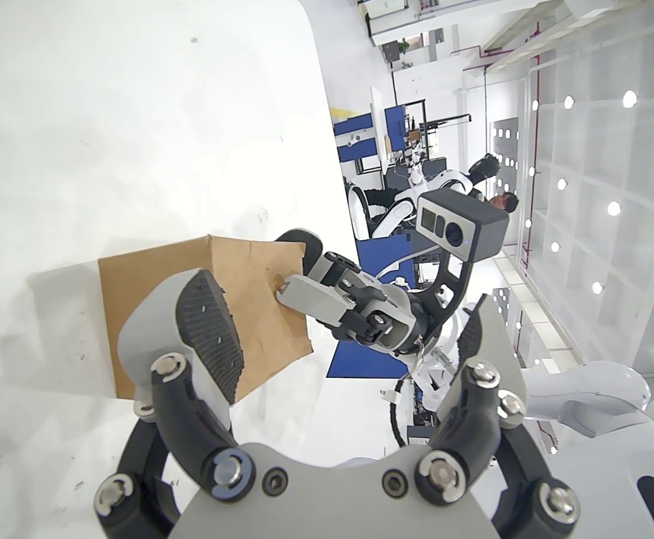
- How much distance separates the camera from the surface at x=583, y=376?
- 45 centimeters
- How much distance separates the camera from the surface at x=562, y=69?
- 467 centimeters
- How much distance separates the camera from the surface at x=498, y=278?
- 633 centimeters
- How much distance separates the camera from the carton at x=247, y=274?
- 16 centimeters
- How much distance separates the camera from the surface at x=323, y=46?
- 306 centimeters
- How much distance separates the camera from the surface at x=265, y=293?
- 18 centimeters
